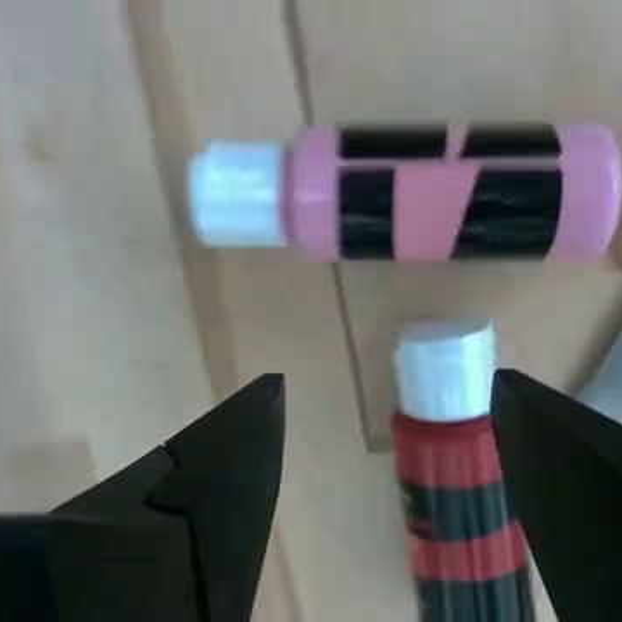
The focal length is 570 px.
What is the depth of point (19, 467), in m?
0.183
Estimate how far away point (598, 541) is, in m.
0.070
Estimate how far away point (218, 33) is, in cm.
15.4
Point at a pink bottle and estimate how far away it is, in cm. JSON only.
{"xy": [460, 190], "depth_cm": 12.7}
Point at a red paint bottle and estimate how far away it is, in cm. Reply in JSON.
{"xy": [450, 467], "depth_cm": 14.3}
